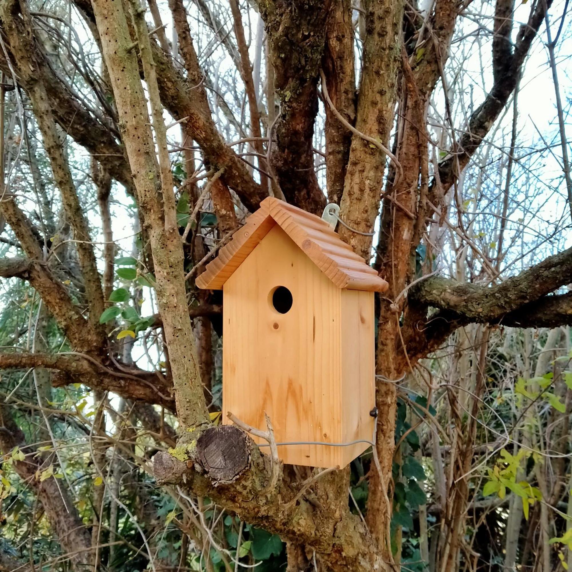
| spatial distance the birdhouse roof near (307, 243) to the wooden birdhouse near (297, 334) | 9 centimeters |
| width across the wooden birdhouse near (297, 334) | 15 centimeters |
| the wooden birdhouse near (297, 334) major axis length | 27 centimeters |
